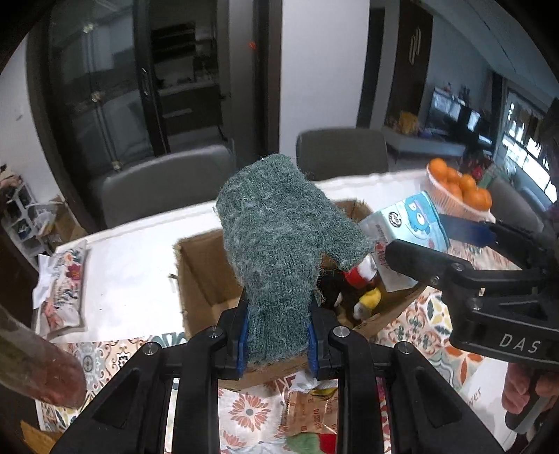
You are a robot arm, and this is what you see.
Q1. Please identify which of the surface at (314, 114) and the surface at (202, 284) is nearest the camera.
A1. Should be the surface at (202, 284).

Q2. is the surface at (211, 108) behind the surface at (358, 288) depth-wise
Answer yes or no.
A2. yes

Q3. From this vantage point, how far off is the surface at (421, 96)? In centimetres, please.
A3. Depth: 198.0 cm.

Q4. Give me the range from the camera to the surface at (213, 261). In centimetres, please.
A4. Somewhere near 24.3 cm.

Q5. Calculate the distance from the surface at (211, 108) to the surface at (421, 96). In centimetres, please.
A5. I'd say 297.5 cm.

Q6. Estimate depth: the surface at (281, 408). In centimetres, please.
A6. About 21.7 cm.

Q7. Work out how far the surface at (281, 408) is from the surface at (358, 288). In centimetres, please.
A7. I'd say 19.0 cm.

